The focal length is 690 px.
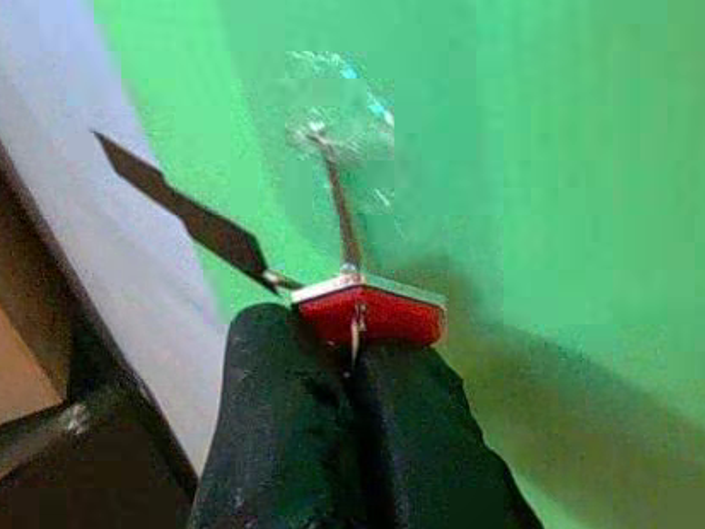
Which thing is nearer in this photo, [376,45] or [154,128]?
[376,45]

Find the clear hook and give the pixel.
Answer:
[338, 120]

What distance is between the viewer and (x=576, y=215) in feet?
0.256

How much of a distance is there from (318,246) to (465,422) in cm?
5.8

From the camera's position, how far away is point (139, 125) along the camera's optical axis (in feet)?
0.631

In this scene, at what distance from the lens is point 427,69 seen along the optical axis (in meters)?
0.083

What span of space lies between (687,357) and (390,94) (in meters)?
0.046

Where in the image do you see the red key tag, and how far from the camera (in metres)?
(367, 311), 0.097 metres

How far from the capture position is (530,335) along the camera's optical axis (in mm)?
94

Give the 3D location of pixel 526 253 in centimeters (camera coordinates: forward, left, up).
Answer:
(8.6, -2.1, 0.1)

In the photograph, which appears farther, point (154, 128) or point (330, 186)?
point (154, 128)

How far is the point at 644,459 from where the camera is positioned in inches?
3.58

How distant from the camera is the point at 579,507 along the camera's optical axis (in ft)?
0.354

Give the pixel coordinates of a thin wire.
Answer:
[338,210]

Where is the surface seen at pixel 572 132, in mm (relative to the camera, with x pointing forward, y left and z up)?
(73, -22, 13)

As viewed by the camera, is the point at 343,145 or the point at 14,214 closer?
the point at 343,145

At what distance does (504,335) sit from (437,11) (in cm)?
4.4

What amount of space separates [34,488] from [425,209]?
0.531m

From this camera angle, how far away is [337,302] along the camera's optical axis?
0.096 meters

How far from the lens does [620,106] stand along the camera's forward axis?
2.67 inches
